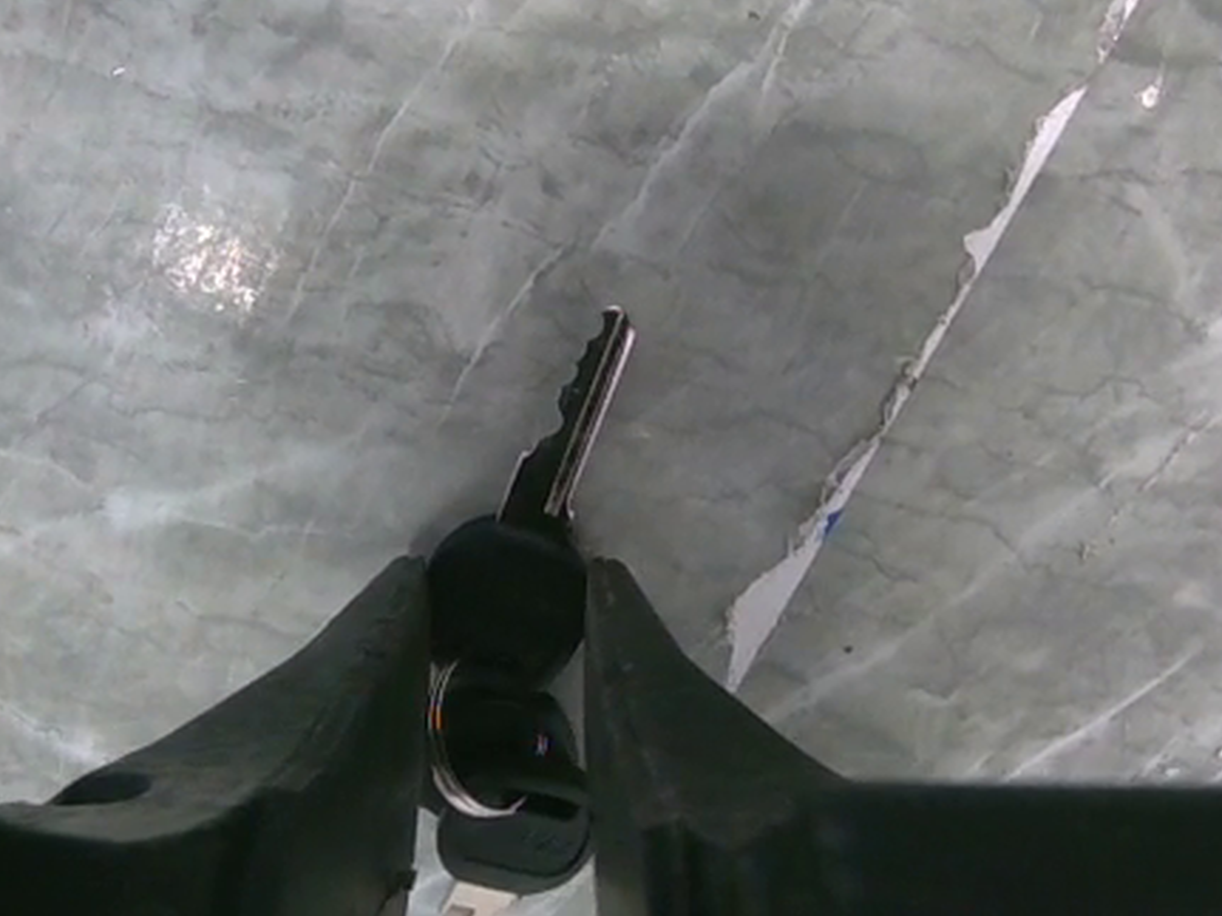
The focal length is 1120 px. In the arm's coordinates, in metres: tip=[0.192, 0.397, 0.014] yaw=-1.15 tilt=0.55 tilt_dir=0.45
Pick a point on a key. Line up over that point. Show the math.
Key: pixel (474, 906)
Spot straight below the gripper: (502, 577)
Gap right in the picture: about -0.004 m
Gap up in the picture: about -0.054 m
Picture right, in the arm's axes = (cos(yaw), sin(yaw)) = (cos(-1.15), sin(-1.15)) = (0.408, -0.913)
Picture up, in the arm's axes = (-sin(yaw), cos(yaw)) = (0.913, 0.408)
Move = gap right * picture right + gap up * picture up = -0.004 * (0.408, -0.913) + (-0.054) * (0.913, 0.408) = (-0.051, -0.018) m
New position = tip + move = (0.192, 0.397) + (-0.051, -0.018) = (0.141, 0.379) m
Distance to move = sqrt((-0.051)^2 + (-0.018)^2) = 0.054 m
Lined up already (within 0.02 m)? 0.054 >= 0.02, so no
